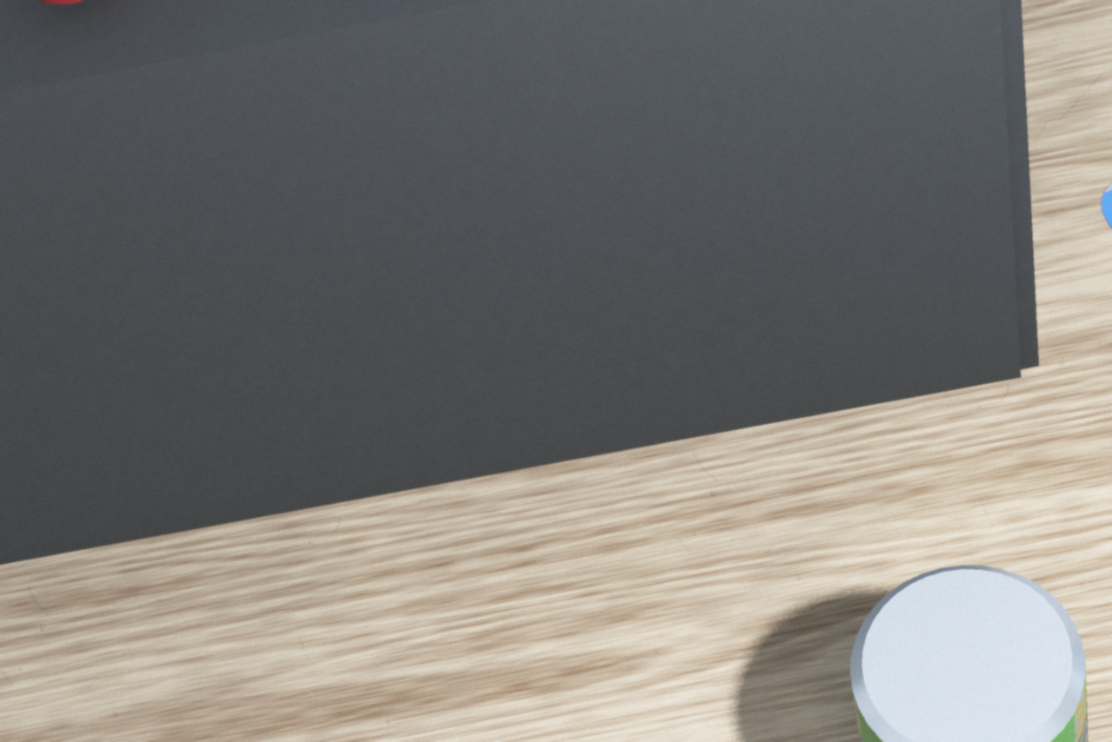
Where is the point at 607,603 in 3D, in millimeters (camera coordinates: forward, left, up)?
(1314, -18, -83)

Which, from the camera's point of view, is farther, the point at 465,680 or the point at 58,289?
the point at 465,680

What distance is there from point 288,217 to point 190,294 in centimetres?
5.1

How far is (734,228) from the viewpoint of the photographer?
1243mm

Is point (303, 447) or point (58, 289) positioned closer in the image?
point (58, 289)

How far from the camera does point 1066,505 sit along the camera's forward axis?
131.1 cm

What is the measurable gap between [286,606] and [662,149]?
244 millimetres

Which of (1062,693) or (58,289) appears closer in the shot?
(1062,693)

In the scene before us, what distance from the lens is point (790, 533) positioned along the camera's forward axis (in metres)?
1.320

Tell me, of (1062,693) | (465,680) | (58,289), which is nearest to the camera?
(1062,693)

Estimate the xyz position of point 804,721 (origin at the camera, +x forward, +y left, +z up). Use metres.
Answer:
(1.278, -0.087, -0.122)

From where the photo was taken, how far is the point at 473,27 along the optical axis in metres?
1.138

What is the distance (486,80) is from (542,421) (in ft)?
0.655

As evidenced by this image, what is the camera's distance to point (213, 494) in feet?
4.388

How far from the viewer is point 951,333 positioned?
131.2 cm

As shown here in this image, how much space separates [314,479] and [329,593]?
0.042 m

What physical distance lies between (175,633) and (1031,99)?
38.5cm

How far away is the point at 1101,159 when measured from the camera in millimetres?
1390

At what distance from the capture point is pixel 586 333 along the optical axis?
4.209 feet

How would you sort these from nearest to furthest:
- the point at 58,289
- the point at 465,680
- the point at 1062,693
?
1. the point at 1062,693
2. the point at 58,289
3. the point at 465,680

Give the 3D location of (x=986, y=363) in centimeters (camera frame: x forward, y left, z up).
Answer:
(133.1, -15.6, 0.3)

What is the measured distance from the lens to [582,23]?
3.750ft

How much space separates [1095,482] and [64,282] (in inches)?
14.76
